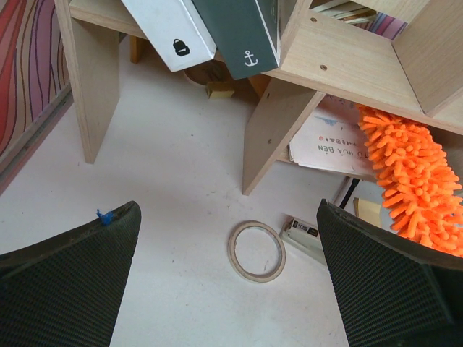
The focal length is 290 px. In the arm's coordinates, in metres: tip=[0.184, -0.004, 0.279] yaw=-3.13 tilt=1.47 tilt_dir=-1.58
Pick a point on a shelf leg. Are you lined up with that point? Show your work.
Shelf leg: pixel (286, 104)
Where the gripper would land if it went straight down: (166, 299)
Gap right in the image: about 0.110 m
Gap up in the image: about 0.219 m
Image right, in the arm's axes = (cos(yaw), sin(yaw)) = (cos(-3.13), sin(-3.13)) = (-1.000, -0.012)
Image up, in the arm's axes = (-sin(yaw), cos(yaw)) = (0.012, -1.000)
Move = gap right * image right + gap up * image up = 0.110 * (-1.000, -0.012) + 0.219 * (0.012, -1.000) = (-0.107, -0.220) m
New position = tip + move = (0.184, -0.004) + (-0.107, -0.220) = (0.077, -0.224) m
Distance to move = sqrt((-0.107)^2 + (-0.220)^2) = 0.245 m
Lined up (within 0.02 m)? 0.245 >= 0.02, so no
